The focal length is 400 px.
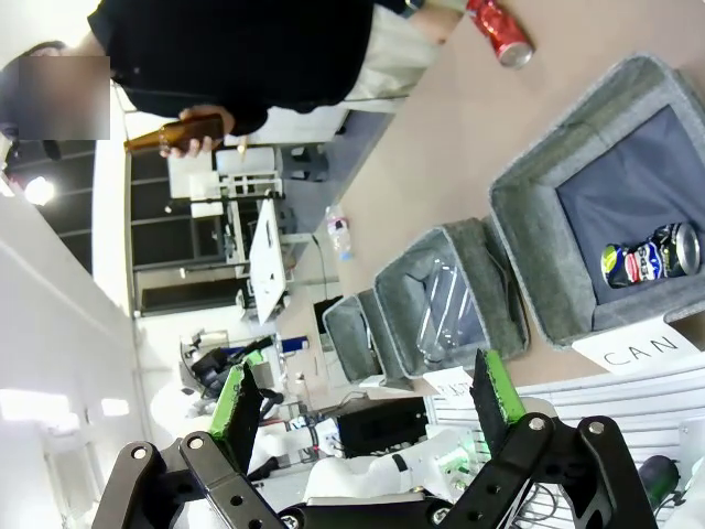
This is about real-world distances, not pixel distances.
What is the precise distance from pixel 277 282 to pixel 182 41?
1772mm

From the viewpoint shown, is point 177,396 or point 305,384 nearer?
point 177,396

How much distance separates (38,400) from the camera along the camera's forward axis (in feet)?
6.23

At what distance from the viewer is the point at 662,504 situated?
38.0 cm

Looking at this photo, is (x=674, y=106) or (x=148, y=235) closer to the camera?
(x=674, y=106)

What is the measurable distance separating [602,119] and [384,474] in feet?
2.86

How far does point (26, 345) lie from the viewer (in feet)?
6.39

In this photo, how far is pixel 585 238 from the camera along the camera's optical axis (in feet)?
1.45

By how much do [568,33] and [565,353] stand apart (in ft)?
1.42

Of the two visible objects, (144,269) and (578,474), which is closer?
(578,474)

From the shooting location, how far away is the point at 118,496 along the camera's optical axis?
0.08 m

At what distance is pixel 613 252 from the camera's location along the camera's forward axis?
37.2 cm

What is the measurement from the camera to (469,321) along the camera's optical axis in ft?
2.28

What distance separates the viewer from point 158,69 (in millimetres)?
604

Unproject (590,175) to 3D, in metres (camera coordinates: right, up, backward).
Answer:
(0.288, 0.116, -0.417)

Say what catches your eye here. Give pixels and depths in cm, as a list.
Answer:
- red can [500,31]: 46.0 cm
- basket [528,244]: 47.3 cm

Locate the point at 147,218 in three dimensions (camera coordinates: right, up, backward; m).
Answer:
(-3.183, 0.822, -5.608)

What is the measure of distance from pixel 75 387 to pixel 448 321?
3194mm
